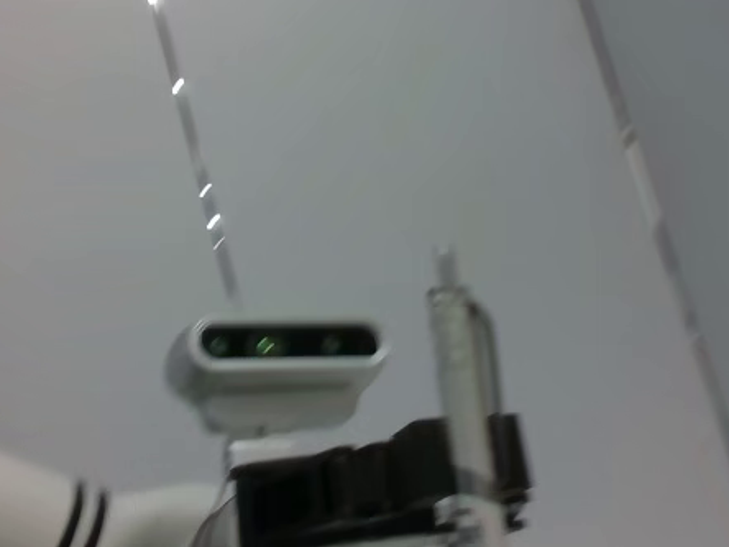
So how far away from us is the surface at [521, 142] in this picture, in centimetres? About 91.3cm.
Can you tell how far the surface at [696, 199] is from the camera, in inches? About 33.6in.
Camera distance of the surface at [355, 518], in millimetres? About 350mm.
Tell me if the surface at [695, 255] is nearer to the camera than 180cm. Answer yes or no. Yes.
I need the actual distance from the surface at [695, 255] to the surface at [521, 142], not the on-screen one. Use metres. About 0.185m.
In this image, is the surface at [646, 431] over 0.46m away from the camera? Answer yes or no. Yes.
